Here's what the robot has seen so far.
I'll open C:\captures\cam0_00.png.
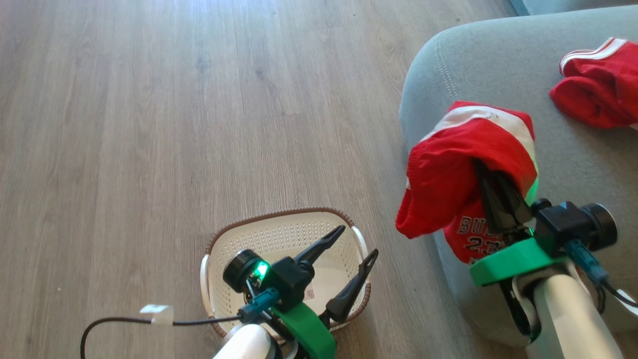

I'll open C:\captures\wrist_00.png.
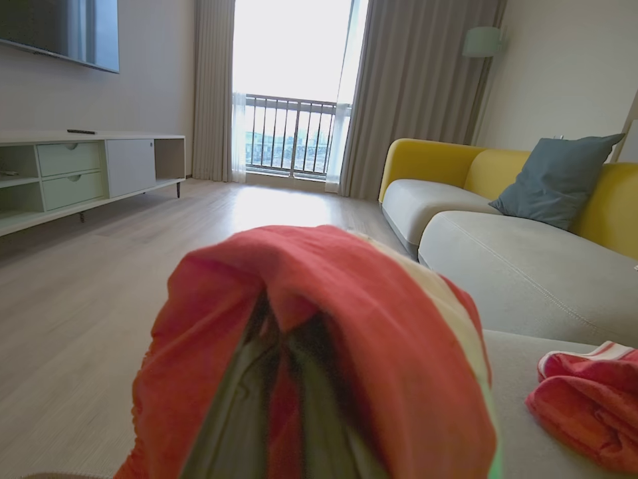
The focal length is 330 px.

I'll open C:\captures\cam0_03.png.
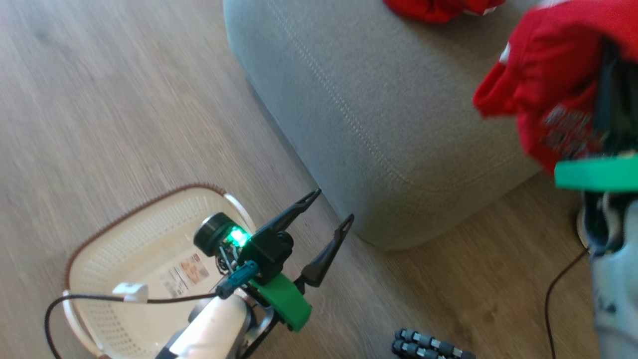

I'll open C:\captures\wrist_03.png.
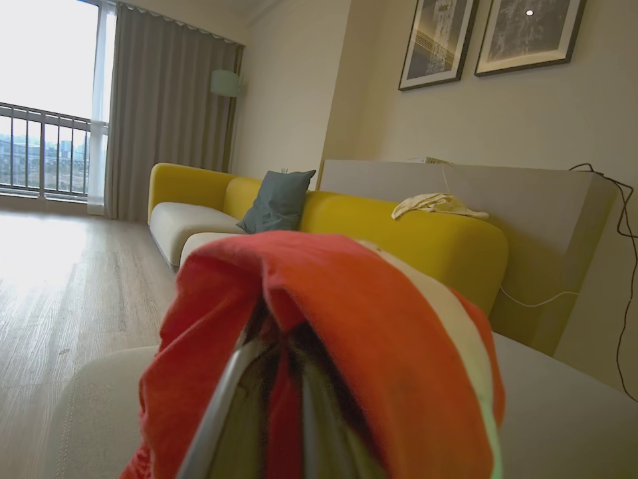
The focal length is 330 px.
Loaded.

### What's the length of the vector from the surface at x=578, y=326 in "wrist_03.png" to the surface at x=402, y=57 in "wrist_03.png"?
5.6 ft

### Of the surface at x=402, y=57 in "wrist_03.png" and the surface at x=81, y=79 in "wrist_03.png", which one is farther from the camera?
the surface at x=81, y=79 in "wrist_03.png"

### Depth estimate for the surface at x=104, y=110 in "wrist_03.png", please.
9.9 ft

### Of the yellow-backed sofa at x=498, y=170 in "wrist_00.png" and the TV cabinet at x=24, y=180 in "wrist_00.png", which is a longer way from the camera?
the yellow-backed sofa

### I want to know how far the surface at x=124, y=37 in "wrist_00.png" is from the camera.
7.0 ft

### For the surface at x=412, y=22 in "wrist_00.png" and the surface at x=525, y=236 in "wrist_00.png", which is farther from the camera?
the surface at x=412, y=22 in "wrist_00.png"

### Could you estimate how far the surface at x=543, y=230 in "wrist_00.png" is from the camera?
4.2 ft

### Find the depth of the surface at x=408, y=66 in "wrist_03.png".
6.7 ft

